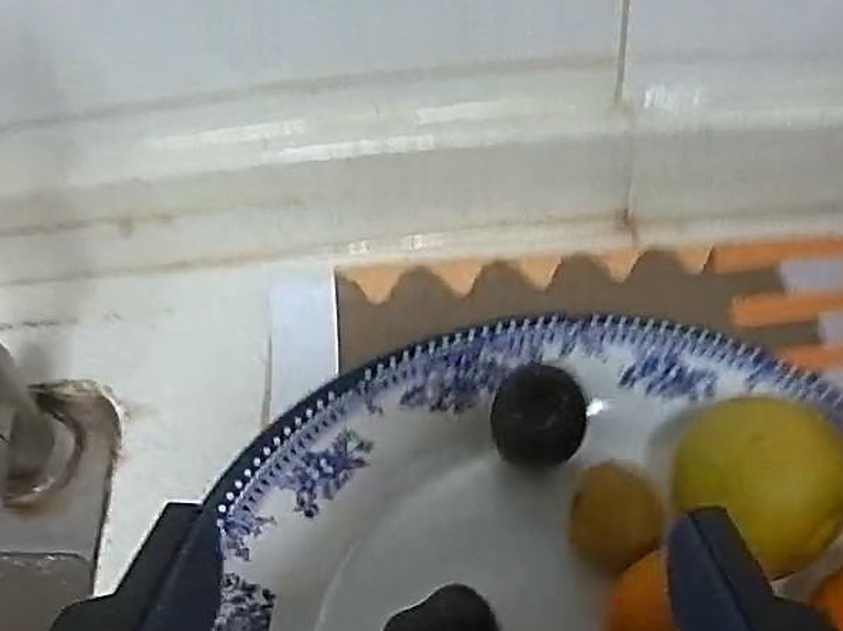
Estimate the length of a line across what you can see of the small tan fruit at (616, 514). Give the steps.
Physical span: about 2.8 cm
Edges: (601, 570), (630, 466)
Span in the image = sqrt((630 - 601)^2 + (570 - 466)^2) = 108 px
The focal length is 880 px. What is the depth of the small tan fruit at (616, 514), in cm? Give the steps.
Depth = focal length * physical span / span in the image = 880 * 2.8 / 108 = 22.8 cm
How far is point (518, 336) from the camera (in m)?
0.267
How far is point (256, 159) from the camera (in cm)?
29.4
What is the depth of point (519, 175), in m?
0.306
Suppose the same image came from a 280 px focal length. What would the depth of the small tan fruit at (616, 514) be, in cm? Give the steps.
Depth = focal length * physical span / span in the image = 280 * 2.8 / 108 = 7.3 cm
